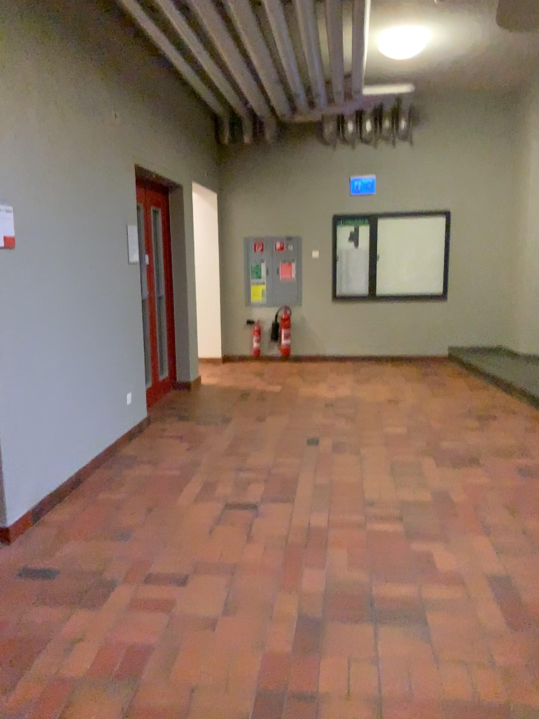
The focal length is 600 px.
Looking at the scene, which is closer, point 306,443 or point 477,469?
point 477,469

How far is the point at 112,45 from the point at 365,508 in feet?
11.9

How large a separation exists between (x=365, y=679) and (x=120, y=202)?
12.1ft

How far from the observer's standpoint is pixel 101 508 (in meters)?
3.52

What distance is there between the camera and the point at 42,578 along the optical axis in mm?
2758

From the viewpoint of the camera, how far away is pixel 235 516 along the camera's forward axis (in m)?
3.41

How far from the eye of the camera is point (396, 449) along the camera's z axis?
15.2ft

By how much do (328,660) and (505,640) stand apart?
2.28 ft

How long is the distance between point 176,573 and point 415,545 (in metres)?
1.20

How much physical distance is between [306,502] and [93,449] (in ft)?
5.09

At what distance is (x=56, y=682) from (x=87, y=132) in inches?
126

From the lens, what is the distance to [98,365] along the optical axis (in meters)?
4.18

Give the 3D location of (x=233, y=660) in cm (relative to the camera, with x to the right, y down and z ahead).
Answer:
(-13, 112, 217)

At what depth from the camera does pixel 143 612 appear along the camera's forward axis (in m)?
2.47

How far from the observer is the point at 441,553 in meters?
2.95

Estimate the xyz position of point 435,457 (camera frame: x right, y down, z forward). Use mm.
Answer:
(1234, 786, 4430)

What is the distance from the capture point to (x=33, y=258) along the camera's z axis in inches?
128

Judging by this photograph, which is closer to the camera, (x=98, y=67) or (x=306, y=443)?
(x=98, y=67)

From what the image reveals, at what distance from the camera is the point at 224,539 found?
3.13 metres

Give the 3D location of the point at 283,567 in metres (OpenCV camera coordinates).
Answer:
(0.07, 1.02, 2.84)
